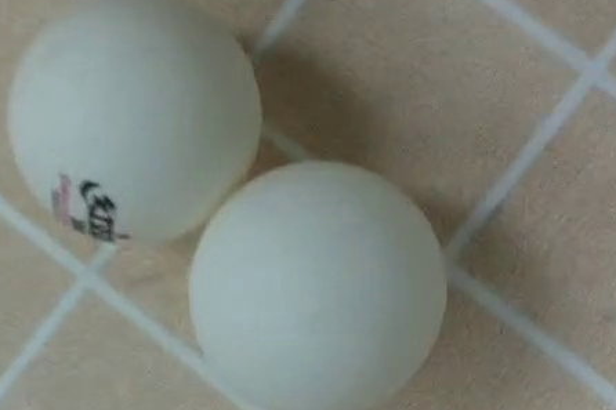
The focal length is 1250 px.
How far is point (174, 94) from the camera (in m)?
0.183
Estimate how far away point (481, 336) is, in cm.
21.2
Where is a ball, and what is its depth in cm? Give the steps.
Pixel: (316, 265)
Opposite edges: (189, 290), (445, 290)
Span in the image = 445 - 189 = 256 px
True span: about 3.8 cm
Distance = focal length * true span / span in the image = 1250 * 3.8 / 256 = 18.6 cm
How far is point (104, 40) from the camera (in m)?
0.184
